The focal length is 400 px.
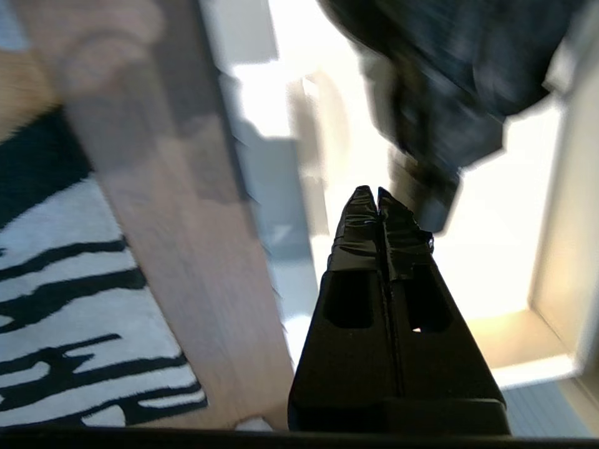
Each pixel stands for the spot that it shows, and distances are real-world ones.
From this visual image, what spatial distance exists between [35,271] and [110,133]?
25.1 centimetres

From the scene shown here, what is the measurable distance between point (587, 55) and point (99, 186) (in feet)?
1.868

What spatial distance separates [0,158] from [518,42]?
1.989ft

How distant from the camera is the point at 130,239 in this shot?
2.039ft

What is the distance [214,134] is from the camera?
1.837 feet

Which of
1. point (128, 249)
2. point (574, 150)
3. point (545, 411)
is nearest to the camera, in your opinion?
point (574, 150)

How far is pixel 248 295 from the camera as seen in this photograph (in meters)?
0.713

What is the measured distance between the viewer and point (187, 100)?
1.753ft

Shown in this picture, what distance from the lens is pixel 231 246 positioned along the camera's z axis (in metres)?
0.655

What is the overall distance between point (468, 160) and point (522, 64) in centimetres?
5.9

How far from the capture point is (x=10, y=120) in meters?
0.521

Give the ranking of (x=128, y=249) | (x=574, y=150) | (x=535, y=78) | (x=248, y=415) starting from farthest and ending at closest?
(x=248, y=415)
(x=128, y=249)
(x=574, y=150)
(x=535, y=78)

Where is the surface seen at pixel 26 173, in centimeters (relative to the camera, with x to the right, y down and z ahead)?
(-35.3, -6.7, 55.4)

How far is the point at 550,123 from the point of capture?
266mm

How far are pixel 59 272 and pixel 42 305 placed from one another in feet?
0.229

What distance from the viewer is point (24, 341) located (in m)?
0.684

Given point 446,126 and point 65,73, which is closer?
point 446,126

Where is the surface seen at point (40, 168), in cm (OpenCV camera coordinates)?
(-33.5, -7.3, 55.4)

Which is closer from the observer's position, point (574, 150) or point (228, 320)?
point (574, 150)

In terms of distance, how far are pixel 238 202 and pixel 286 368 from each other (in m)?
0.380

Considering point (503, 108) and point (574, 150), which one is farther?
point (574, 150)

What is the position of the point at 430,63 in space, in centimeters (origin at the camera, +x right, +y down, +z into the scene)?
(5.3, -6.5, 15.8)

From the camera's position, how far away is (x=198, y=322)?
71.3cm
